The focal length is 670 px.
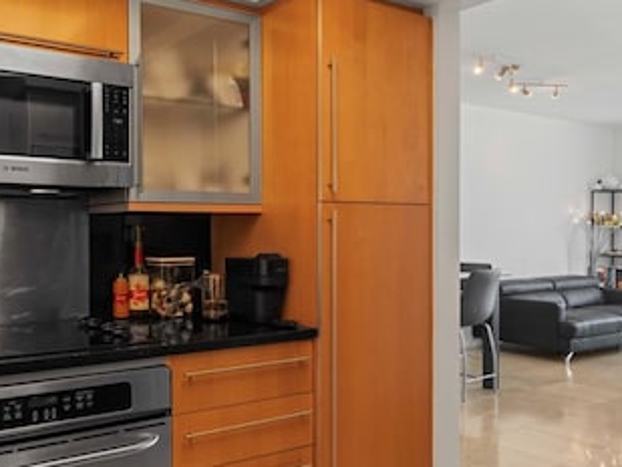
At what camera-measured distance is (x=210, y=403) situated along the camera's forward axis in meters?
2.21

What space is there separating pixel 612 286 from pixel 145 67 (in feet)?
25.3

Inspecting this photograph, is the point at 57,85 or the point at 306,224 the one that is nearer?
the point at 57,85

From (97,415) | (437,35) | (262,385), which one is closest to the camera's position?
(97,415)

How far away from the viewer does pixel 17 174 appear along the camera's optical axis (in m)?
2.04

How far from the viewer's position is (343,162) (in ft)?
8.33

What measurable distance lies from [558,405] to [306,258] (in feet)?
11.2

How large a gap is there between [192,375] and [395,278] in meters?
0.96

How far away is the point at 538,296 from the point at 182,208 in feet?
18.1

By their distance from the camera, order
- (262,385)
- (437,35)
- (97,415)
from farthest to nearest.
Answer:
(437,35) > (262,385) > (97,415)

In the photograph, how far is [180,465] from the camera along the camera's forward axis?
213 centimetres

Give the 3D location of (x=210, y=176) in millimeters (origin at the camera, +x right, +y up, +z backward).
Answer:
(-397, 223, -2592)

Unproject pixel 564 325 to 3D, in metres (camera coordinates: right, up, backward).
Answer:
(2.27, -0.85, -6.74)

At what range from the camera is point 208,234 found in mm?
2964

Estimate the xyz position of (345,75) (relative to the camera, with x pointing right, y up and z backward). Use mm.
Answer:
(113, 583, -2549)

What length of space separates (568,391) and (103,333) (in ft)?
14.6

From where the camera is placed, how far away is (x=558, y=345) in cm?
675

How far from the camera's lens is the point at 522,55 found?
5467mm

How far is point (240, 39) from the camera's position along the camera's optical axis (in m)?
2.70

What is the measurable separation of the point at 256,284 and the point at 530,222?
6.37m

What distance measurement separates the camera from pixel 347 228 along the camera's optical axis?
2.55m

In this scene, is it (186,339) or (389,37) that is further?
(389,37)

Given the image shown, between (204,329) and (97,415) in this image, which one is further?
(204,329)
